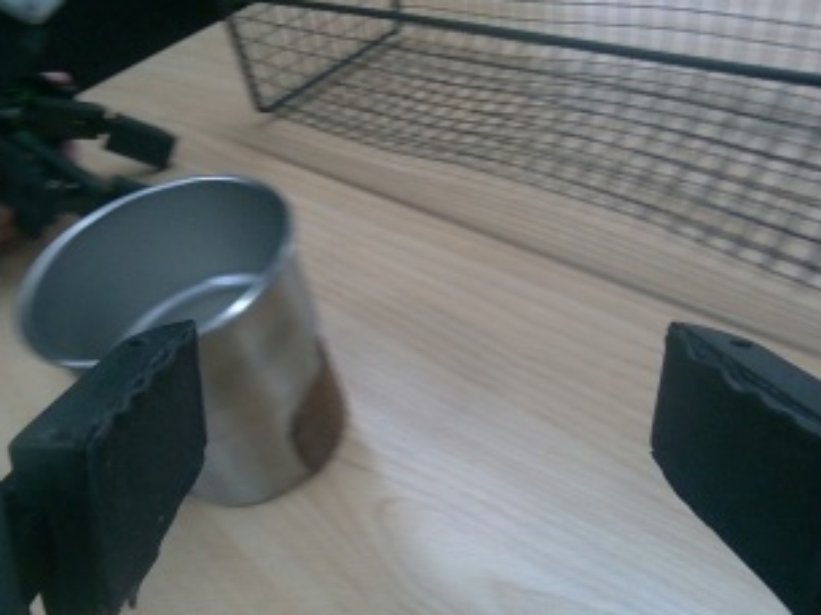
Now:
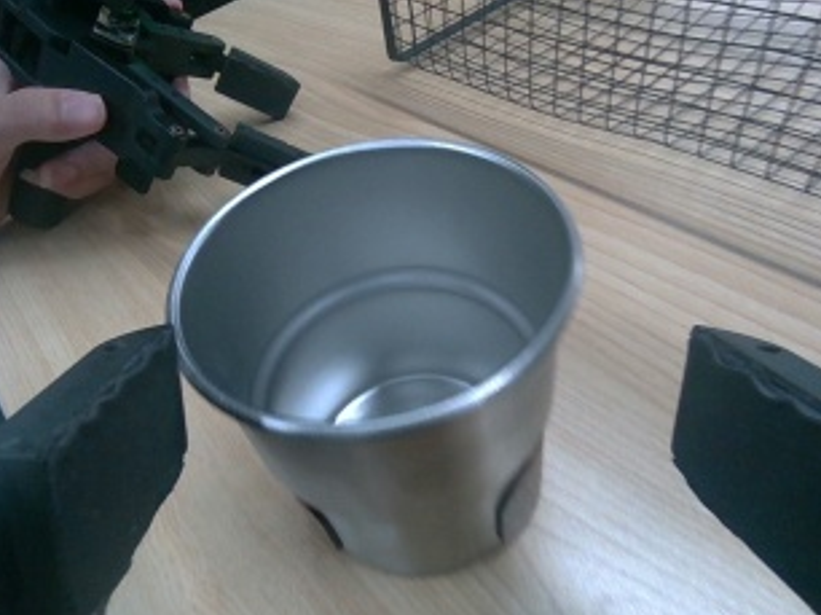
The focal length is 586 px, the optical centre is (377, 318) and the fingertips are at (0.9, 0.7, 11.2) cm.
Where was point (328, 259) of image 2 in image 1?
[163, 270]
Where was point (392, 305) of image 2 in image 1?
[219, 301]
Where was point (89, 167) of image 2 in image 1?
out of view
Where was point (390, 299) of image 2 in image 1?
[218, 297]
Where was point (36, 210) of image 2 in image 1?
out of view
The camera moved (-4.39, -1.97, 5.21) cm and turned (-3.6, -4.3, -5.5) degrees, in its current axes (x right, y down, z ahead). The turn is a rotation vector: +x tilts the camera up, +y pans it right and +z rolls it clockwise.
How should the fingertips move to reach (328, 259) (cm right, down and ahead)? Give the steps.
In image 1: (163, 270)
Lens distortion: small
Without the rotation = (163, 270) rotated by (3.6, 4.3, 5.5) degrees = (217, 216)
Parallax in x = 217 − 328 = -111 px
Pixels from centre = 217 − 377 = -160 px
Depth = (focal length × move right − pixels from centre × move ahead) / parallax = (586 × (-4.39) − (-160) × 5.21) / (-111) = (-2572.54 − (-833.6)) / (-111) = -1738.94 / (-111) = 15.7 cm
Right of the camera = (x − centre x) × depth / focal length = (328 − 377) × 15.7 / 586 = -1.3 cm
Down from the camera = (y − centre y) × depth / focal length = (259 − 318) × 15.7 / 586 = -1.6 cm
From the fingertips = (right, down, depth) − fingertips = (-1.3, -1.6, 15.7) − (0.9, 0.7, 11.2) = (-2.2, -2.3, 4.5) cm
Between the fingers? no
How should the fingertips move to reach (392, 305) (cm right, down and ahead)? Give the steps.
In image 1: (219, 301)
Lens distortion: small
Without the rotation = (219, 301) rotated by (3.6, 4.3, 5.5) degrees = (269, 252)
Parallax in x = 269 − 392 = -123 px
Pixels from centre = 269 − 377 = -108 px
Depth = (focal length × move right − pixels from centre × move ahead) / parallax = (586 × (-4.39) − (-108) × 5.21) / (-123) = (-2572.54 − (-562.68)) / (-123) = -2009.86 / (-123) = 16.3 cm
Right of the camera = (x − centre x) × depth / focal length = (392 − 377) × 16.3 / 586 = 0.4 cm
Down from the camera = (y − centre y) × depth / focal length = (305 − 318) × 16.3 / 586 = -0.4 cm
From the fingertips = (right, down, depth) − fingertips = (0.4, -0.4, 16.3) − (0.9, 0.7, 11.2) = (-0.5, -1.1, 5.1) cm
Between the fingers? no
